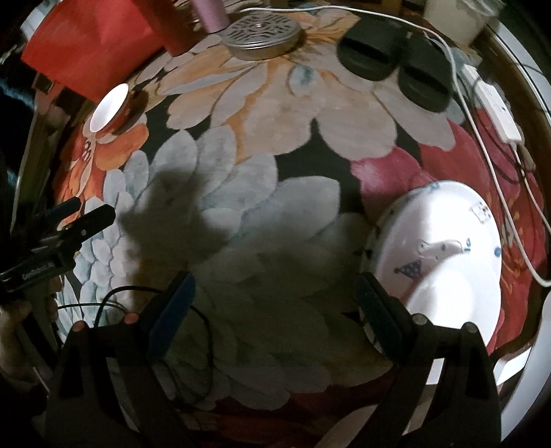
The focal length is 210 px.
(1) Which of these is closer to the viewer: the spot at pixel (163, 77) or the spot at pixel (307, 323)?
Options: the spot at pixel (163, 77) | the spot at pixel (307, 323)
Solution: the spot at pixel (307, 323)
(2) What's the distance to the spot at pixel (218, 256) from the camera position?
Options: 1094 mm | 509 mm | 237 mm | 2353 mm
Solution: 237 mm
(3) depth from camera for the spot at pixel (371, 366)
Options: 105 mm | 177 mm | 298 mm
Solution: 177 mm
(4) Judging from the image, how far is the spot at pixel (218, 256) from the spot at pixel (163, 77)?
Options: 365 mm | 529 mm | 252 mm | 765 mm
Solution: 365 mm
(5) For the spot at pixel (254, 194) and the spot at pixel (421, 207), which is farther from the camera?
Options: the spot at pixel (421, 207) | the spot at pixel (254, 194)
Solution: the spot at pixel (254, 194)
(6) The spot at pixel (287, 160): more than 100 mm from the lens or not?
Options: No | Yes
Solution: Yes
